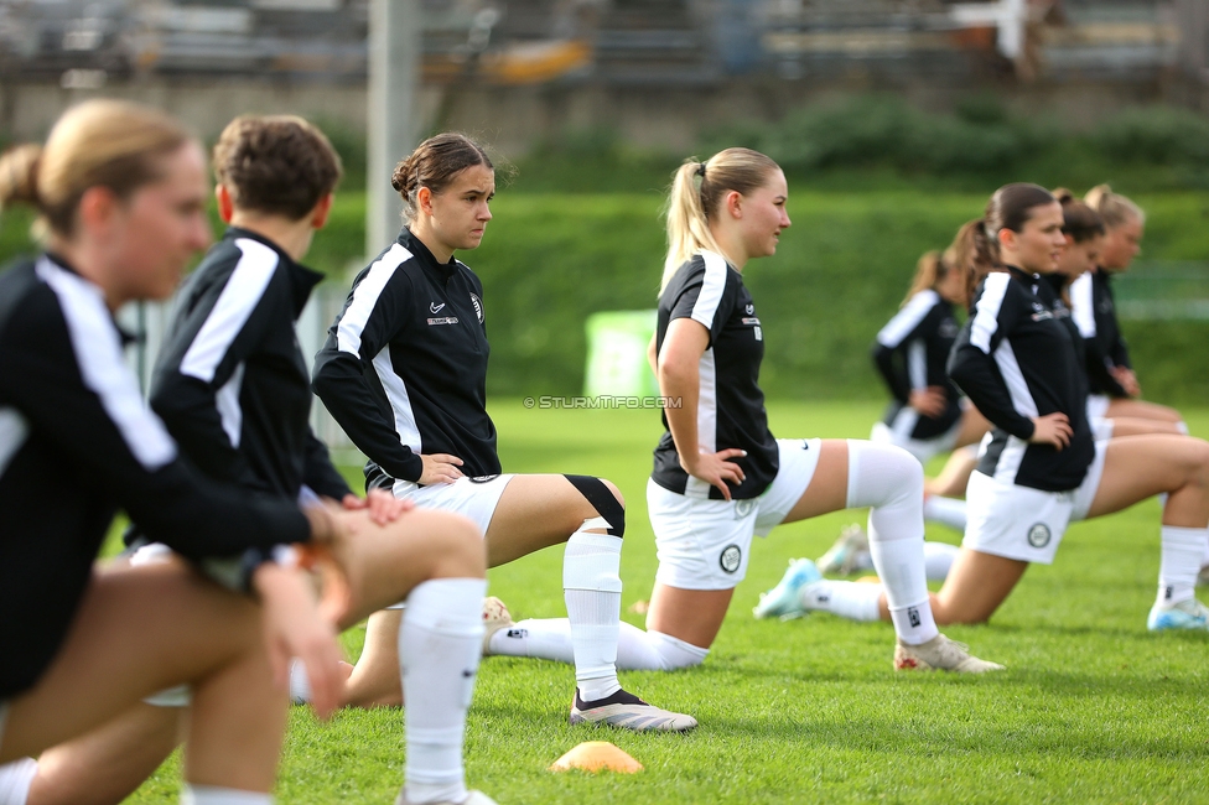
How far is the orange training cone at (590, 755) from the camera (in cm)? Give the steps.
Opposite edges: (550, 765), (643, 768)
Physical span ≈ 27.0 cm
Span in the image = √((643 − 550)² + (768 − 765)²) = 93 px
Focal length ≈ 2570 px
Distance = focal length × physical span ÷ span in the image = 2570 × 27.0 ÷ 93 = 746.1 cm
